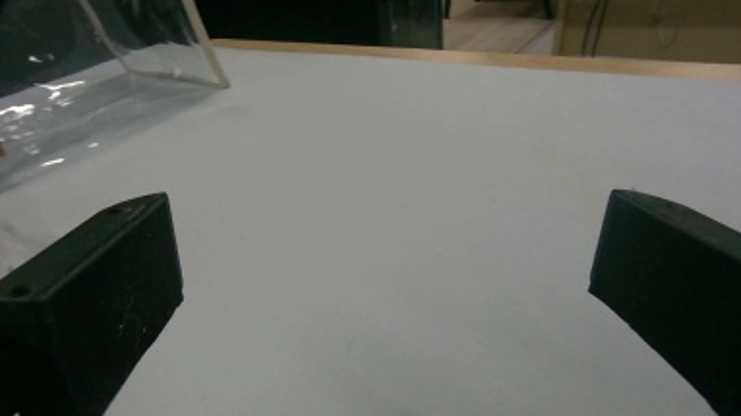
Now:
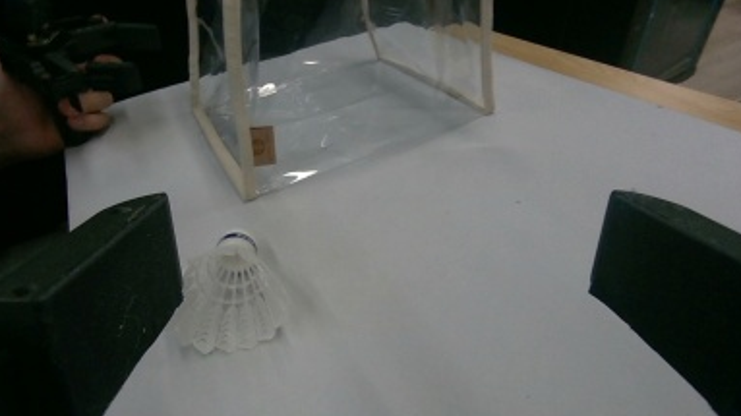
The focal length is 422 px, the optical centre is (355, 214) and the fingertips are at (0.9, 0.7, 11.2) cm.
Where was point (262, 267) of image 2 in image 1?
out of view
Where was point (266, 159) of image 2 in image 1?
out of view
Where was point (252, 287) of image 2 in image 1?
out of view
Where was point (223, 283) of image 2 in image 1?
out of view
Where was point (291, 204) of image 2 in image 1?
[34, 190]
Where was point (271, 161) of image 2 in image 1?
[0, 154]
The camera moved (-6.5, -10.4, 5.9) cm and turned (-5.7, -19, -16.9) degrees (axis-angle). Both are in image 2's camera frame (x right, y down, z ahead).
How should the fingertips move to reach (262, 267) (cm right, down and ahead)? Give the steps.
Match in image 1: out of view, so can't triangulate
Estimated depth ≈ 27.8 cm
Right of the camera = (x - centre x) × depth / focal length = (262 - 355) × 27.8 / 422 = -6.1 cm
Down from the camera = (y - centre y) × depth / focal length = (267 - 214) × 27.8 / 422 = 3.5 cm
From the fingertips = (right, down, depth) - fingertips = (-6.1, 3.5, 27.8) - (0.9, 0.7, 11.2) = (-7.0, 2.8, 16.6) cm
Would the fingertips close on that exact spot? no
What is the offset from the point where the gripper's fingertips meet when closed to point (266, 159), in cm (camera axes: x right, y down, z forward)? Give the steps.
Match in image 1: out of view, so can't triangulate
Estimated depth ≈ 32.5 cm
Right of the camera = (x - centre x) × depth / focal length = (266 - 355) × 32.5 / 422 = -6.9 cm
Down from the camera = (y - centre y) × depth / focal length = (159 - 214) × 32.5 / 422 = -4.2 cm
From the fingertips = (right, down, depth) - fingertips = (-6.9, -4.2, 32.5) - (0.9, 0.7, 11.2) = (-7.8, -4.9, 21.3) cm
Would the fingertips close on that exact spot? no
